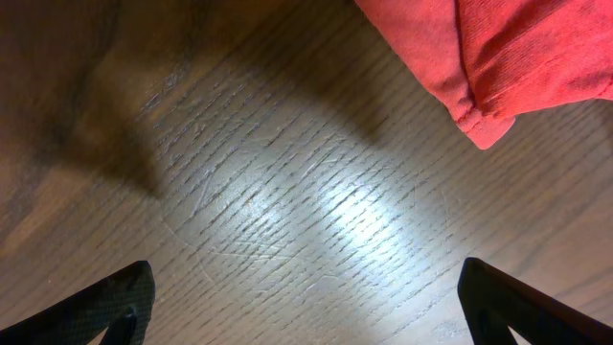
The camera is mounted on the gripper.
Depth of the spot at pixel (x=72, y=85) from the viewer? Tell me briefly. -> Maybe 9.3 centimeters.
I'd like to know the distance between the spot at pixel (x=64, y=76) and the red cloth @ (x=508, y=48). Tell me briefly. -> Roughly 13.4 centimeters in a straight line.
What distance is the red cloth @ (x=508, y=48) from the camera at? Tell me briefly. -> 9.4 centimeters or so.
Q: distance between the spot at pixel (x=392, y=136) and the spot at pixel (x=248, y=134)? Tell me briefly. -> Close to 5.3 centimeters.
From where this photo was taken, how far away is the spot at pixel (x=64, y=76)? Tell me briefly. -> It's roughly 9.1 centimeters from the lens.
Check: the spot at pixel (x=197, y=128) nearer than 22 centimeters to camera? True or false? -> True.
